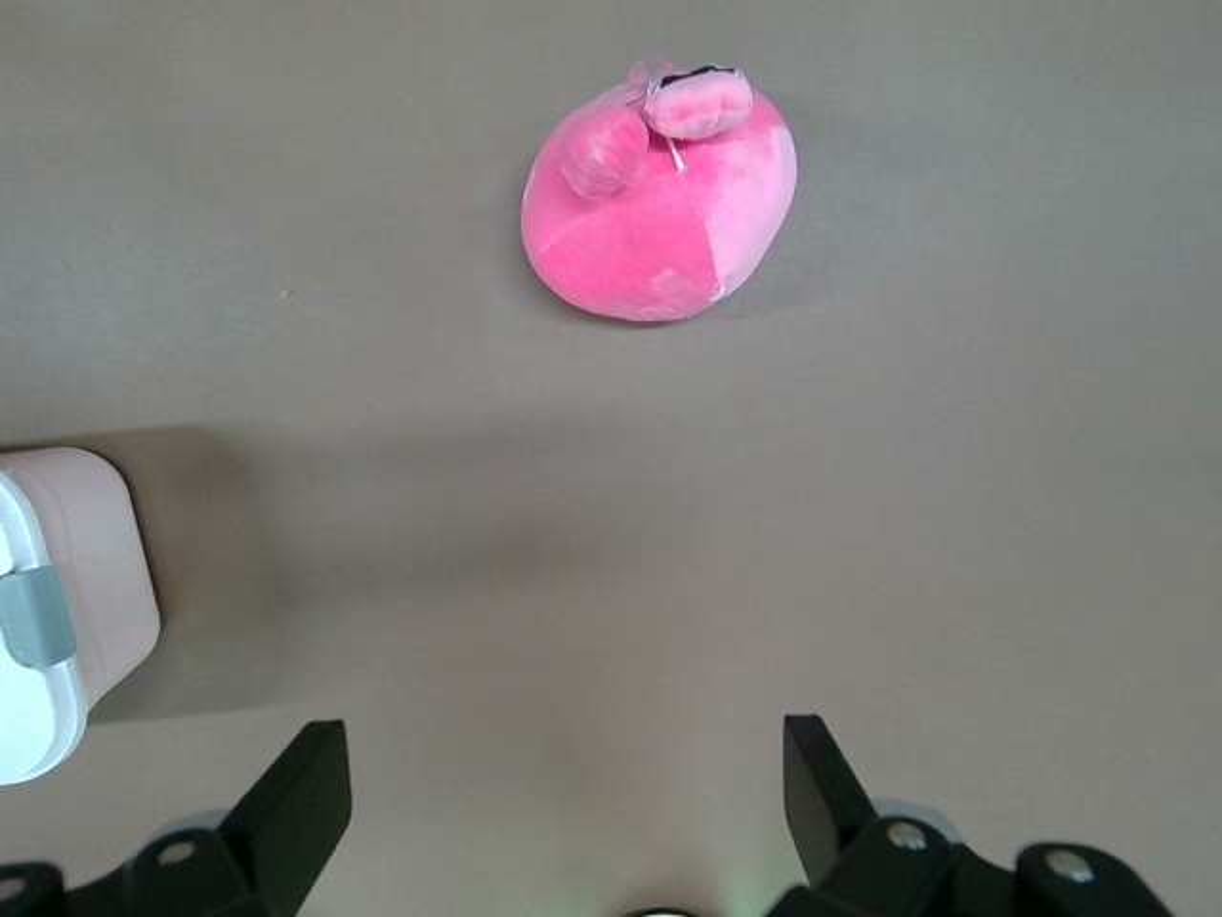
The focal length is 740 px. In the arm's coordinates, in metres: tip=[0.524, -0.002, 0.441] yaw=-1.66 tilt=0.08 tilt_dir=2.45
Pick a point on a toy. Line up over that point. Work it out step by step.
Toy: pixel (659, 190)
Going straight down, the gripper lands at: (622, 434)
Offset right in the picture ~ 0.026 m
Offset up in the picture ~ 0.164 m
Picture right, in the arm's axes = (cos(yaw), sin(yaw)) = (cos(-1.66), sin(-1.66)) = (-0.089, -0.996)
Picture up, in the arm's axes = (-sin(yaw), cos(yaw)) = (0.996, -0.089)
Move = offset right * picture right + offset up * picture up = 0.026 * (-0.089, -0.996) + 0.164 * (0.996, -0.089) = (0.161, -0.040) m
Target = tip + move = (0.524, -0.002) + (0.161, -0.040) = (0.685, -0.042) m
Distance to move = sqrt(0.161**2 + (-0.040)**2) = 0.166 m
Lined up before the move (within 0.02 m)? 0.166 >= 0.02, so no
